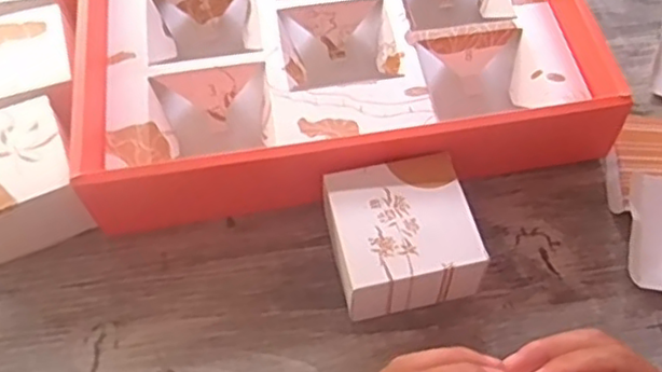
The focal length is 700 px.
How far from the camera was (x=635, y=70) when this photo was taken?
1.845ft

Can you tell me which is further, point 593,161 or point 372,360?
point 593,161

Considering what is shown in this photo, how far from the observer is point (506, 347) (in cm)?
44.1

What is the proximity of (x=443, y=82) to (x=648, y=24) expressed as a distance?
0.20 meters

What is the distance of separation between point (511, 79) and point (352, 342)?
0.800 ft

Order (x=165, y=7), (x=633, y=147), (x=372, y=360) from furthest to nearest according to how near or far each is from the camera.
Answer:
1. (x=165, y=7)
2. (x=633, y=147)
3. (x=372, y=360)

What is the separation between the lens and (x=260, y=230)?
0.50m

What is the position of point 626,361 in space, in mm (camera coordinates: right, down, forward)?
(140, 83, 316)

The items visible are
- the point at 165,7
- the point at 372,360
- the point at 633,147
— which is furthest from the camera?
the point at 165,7

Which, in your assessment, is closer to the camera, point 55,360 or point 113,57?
point 55,360

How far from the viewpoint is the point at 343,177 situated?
0.46 meters

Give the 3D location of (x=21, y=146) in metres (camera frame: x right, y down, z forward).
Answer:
(-0.204, -0.026, 0.483)

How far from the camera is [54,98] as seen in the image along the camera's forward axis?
51.1 cm

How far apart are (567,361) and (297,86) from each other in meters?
0.29

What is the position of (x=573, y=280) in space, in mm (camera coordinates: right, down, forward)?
(166, 65, 462)

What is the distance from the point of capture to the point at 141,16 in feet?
1.87

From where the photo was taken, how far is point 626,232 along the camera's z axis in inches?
18.70

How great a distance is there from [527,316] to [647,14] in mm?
314

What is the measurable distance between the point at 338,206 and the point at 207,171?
0.09 meters

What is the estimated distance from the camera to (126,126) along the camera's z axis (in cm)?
50.3

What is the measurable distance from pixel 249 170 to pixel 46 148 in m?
0.14

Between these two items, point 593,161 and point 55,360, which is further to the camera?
point 593,161

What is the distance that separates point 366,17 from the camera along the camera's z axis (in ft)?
1.93
